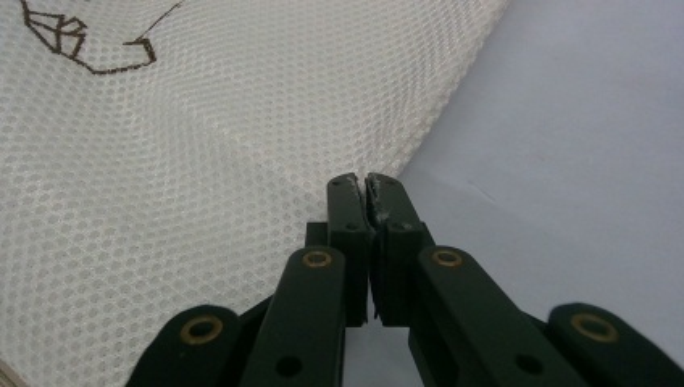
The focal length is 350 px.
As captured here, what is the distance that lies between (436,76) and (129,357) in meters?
0.13

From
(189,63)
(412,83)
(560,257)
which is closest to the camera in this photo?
(560,257)

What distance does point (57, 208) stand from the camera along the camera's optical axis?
0.408 ft

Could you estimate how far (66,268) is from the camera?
0.11 m

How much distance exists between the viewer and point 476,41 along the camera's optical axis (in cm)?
13.4

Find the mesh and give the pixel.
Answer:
(200, 162)

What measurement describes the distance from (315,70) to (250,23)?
0.04m

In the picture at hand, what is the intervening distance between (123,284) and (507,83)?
15.3 cm

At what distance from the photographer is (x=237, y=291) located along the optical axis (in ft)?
0.33

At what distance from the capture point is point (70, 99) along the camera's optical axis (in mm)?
154

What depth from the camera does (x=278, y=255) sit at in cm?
10.3

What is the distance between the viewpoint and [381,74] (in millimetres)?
140

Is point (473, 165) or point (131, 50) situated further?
point (131, 50)

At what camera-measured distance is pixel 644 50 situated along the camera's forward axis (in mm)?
133

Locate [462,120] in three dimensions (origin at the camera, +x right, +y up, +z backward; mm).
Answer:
(45, 27, -132)

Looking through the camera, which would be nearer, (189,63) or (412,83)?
(412,83)

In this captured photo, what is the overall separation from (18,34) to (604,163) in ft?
0.77

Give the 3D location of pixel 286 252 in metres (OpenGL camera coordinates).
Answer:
(-0.016, -0.017, -0.103)
